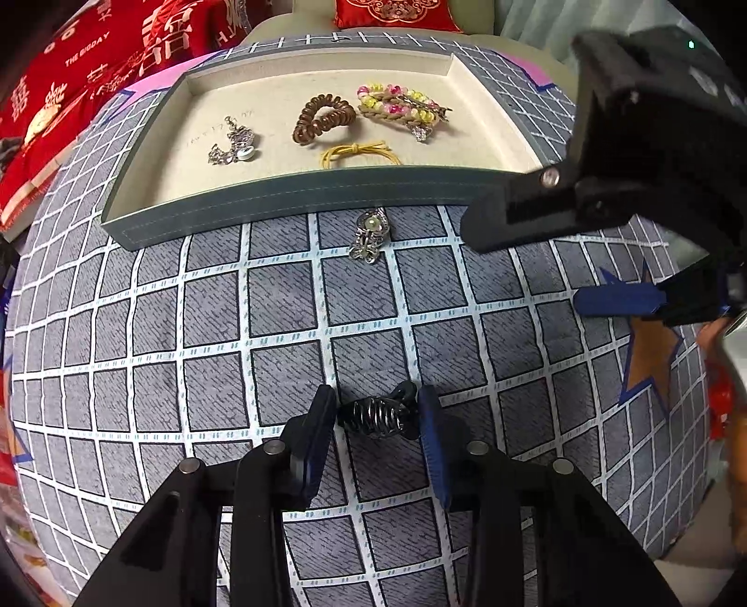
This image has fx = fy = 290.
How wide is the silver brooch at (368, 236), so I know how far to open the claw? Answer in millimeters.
18mm
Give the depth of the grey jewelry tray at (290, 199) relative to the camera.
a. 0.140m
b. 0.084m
a.
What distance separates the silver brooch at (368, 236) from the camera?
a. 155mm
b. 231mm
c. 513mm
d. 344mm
a.
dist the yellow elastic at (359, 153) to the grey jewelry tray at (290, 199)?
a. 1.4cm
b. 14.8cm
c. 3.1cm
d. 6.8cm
d.
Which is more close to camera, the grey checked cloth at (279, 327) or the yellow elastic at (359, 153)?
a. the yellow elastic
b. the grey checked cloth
b.
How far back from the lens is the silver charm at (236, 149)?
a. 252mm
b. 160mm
b.
